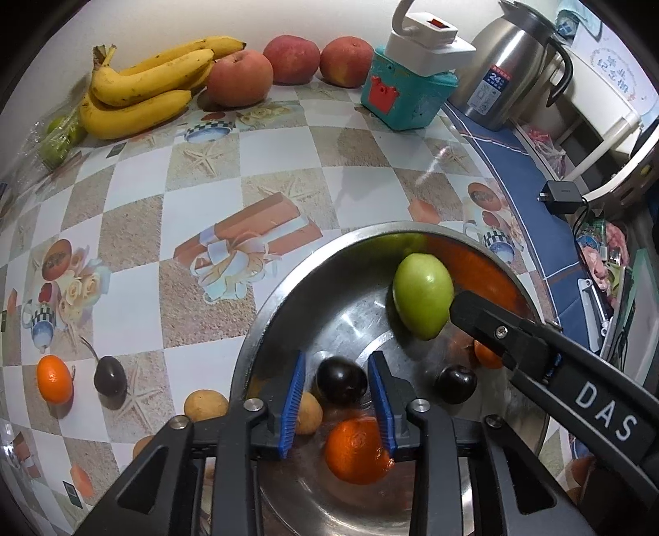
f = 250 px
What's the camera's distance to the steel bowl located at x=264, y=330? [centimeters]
about 11.9 centimeters

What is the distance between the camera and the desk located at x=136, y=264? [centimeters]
about 14.3 centimeters

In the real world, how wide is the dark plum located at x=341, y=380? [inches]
about 1.2 inches

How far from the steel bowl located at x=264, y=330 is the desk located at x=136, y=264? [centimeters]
about 11.9 centimeters

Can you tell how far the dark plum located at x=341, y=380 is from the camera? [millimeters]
about 125 millimeters

